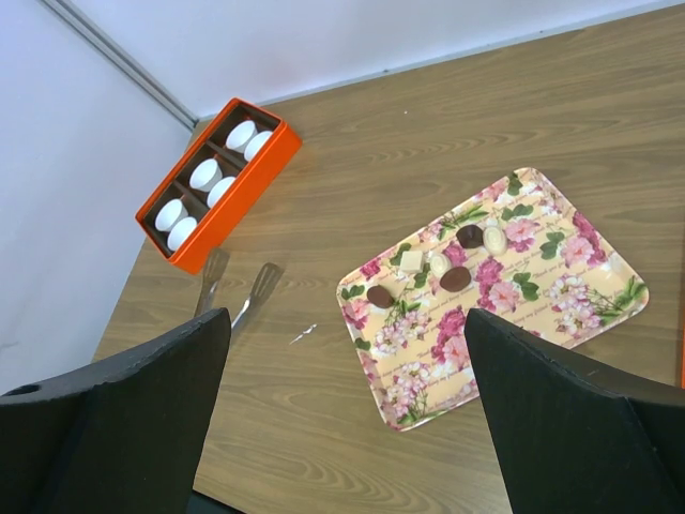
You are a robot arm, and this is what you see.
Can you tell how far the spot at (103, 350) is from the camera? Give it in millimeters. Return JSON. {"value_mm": 797}
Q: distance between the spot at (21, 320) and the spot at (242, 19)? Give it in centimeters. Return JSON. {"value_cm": 66.9}
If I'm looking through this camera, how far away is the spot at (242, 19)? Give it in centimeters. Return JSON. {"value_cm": 73.3}
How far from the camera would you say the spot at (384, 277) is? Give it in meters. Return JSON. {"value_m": 0.551}
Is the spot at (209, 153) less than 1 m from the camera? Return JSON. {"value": true}
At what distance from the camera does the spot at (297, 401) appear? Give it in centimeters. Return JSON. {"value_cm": 54.2}
